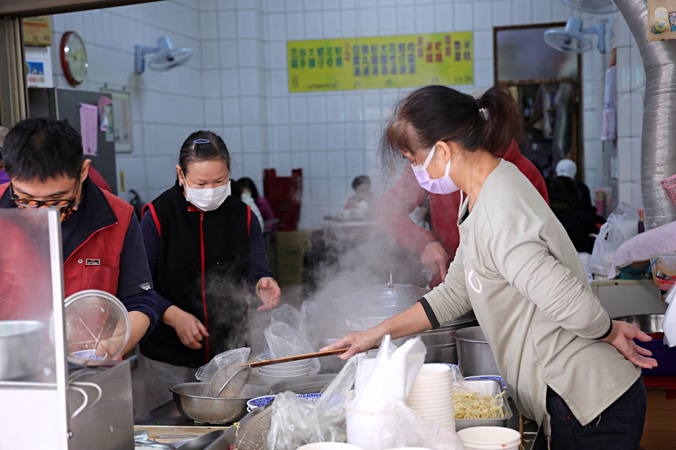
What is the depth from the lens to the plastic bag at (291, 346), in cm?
220.9
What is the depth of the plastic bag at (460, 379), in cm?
178.1
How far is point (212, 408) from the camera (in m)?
1.758
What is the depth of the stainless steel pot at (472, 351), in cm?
204.9
